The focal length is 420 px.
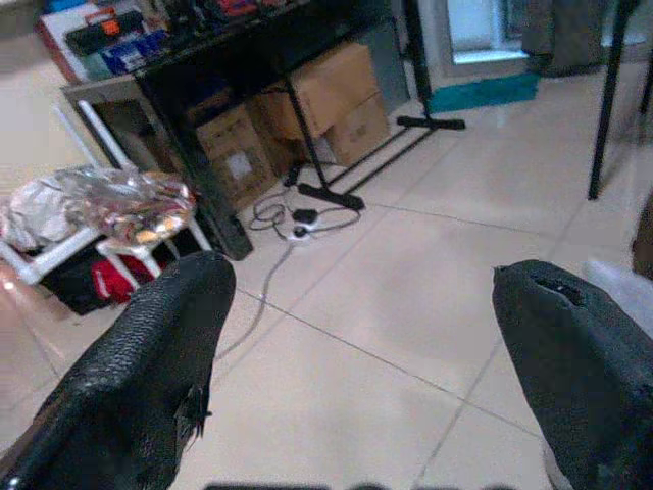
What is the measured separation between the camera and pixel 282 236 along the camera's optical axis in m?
1.528

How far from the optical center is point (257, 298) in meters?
1.302

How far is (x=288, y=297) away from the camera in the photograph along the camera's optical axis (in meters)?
1.264

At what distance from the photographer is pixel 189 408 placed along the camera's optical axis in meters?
0.073

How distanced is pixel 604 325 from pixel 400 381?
928 mm

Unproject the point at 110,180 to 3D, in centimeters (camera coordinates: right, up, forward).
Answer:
(-66.9, 19.3, 124.7)

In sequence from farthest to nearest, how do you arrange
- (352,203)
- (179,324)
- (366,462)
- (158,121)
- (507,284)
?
1. (352,203)
2. (158,121)
3. (366,462)
4. (507,284)
5. (179,324)

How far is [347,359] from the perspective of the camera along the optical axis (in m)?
1.023

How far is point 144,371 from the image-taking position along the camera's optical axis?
0.062 meters

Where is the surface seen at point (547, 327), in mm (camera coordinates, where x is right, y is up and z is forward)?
(40, -16, 78)

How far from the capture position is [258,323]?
1.214 m

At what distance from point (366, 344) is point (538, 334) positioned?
0.990 metres

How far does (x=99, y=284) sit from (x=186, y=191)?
47.0cm

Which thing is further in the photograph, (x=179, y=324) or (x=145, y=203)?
(x=145, y=203)

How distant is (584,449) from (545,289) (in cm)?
2.8

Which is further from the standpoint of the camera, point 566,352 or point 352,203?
point 352,203

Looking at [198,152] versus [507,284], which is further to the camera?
[198,152]

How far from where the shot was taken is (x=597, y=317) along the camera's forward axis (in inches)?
2.71

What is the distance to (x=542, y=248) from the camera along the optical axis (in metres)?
1.116

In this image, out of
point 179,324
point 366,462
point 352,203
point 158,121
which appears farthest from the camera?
point 352,203

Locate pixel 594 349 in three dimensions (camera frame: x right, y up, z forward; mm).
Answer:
(41, -17, 66)

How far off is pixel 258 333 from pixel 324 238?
42.0cm

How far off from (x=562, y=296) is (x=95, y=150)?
76.44 inches
